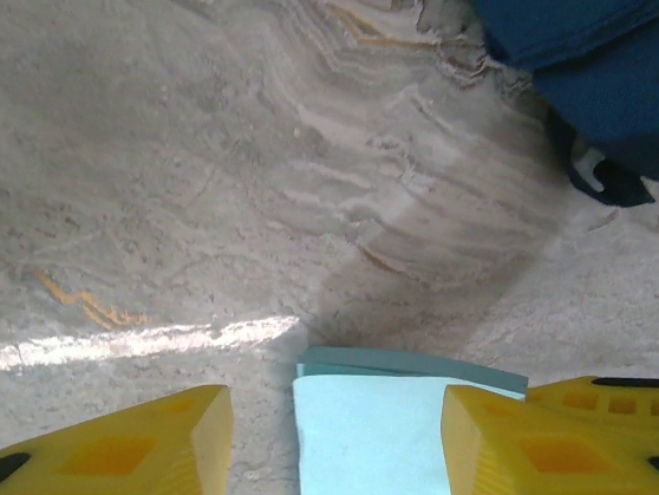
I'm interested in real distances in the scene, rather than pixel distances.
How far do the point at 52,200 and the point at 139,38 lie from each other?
0.05 metres

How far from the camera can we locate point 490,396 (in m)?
0.08

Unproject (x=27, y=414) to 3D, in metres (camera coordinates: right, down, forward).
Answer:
(-0.087, 0.048, 0.131)

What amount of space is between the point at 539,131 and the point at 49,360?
0.20m

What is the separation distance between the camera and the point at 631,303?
0.28m

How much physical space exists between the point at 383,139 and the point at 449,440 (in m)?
0.10

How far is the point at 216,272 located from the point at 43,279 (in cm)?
4.8

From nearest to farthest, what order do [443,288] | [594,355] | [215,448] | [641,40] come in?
[215,448], [641,40], [443,288], [594,355]

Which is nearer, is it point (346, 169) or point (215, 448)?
point (215, 448)

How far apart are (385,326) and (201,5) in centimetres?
13.0

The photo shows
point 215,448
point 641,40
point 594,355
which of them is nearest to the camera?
point 215,448

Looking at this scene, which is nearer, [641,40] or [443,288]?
[641,40]

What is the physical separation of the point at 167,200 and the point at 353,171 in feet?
0.21

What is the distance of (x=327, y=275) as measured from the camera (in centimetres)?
16.7

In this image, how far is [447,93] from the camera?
16.9 cm

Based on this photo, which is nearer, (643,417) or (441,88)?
(643,417)

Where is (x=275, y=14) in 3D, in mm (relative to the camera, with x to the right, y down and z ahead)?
(-16, -68, 132)

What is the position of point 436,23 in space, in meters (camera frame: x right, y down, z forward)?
(0.037, -0.078, 0.158)

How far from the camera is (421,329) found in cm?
19.8

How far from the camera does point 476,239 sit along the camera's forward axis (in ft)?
0.65

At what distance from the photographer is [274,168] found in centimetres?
14.6

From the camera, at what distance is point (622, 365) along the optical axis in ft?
0.96

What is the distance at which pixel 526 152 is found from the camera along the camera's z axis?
19.8 cm
